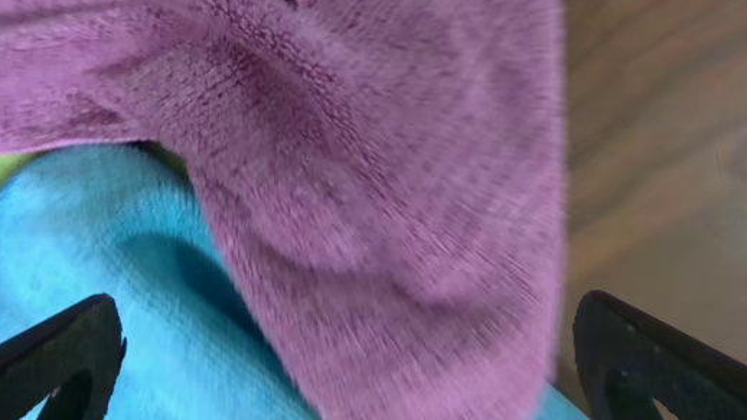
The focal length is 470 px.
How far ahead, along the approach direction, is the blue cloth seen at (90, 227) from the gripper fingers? The forward distance from the fingertips along the gripper's pointing direction to the blue cloth seen at (90, 227) is 0.046 m.
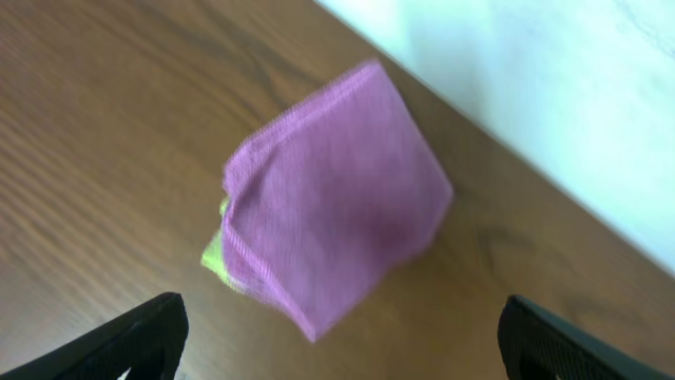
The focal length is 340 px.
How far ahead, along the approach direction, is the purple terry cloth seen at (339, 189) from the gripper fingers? The forward distance from the fingertips along the gripper's pointing direction to the purple terry cloth seen at (339, 189) is 0.125 m.
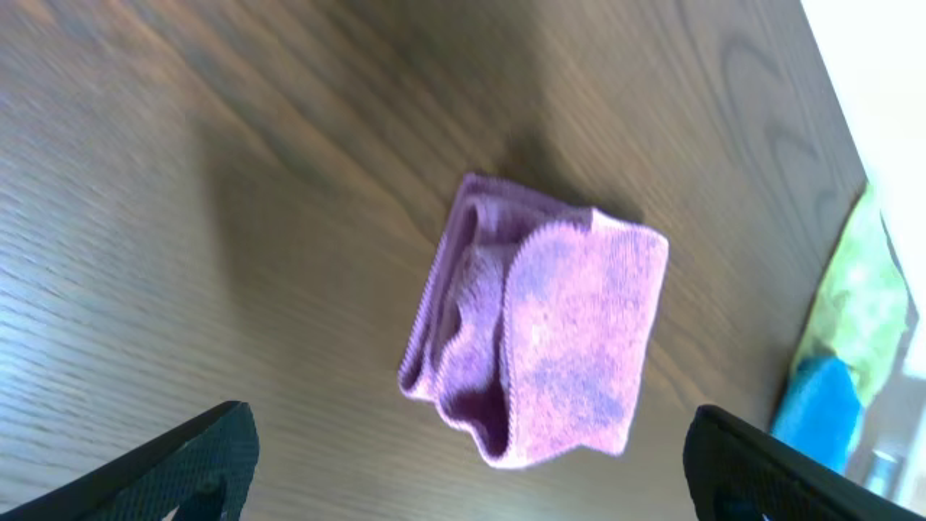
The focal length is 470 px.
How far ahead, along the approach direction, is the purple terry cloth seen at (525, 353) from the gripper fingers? The forward distance from the fingertips along the gripper's pointing direction to the purple terry cloth seen at (525, 353) is 0.096 m.
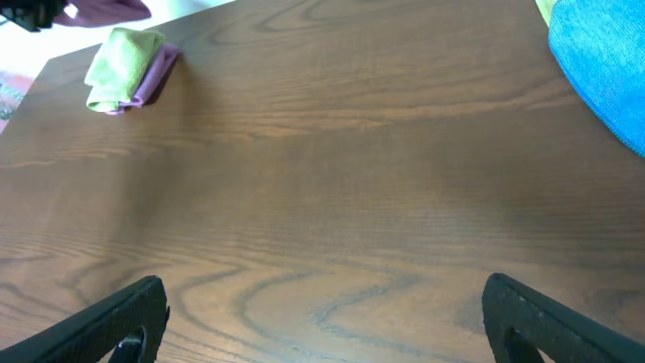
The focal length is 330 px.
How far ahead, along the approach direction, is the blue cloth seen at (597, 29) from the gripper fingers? The forward distance from the fingertips along the gripper's pointing direction to the blue cloth seen at (597, 29) is 0.296 m.
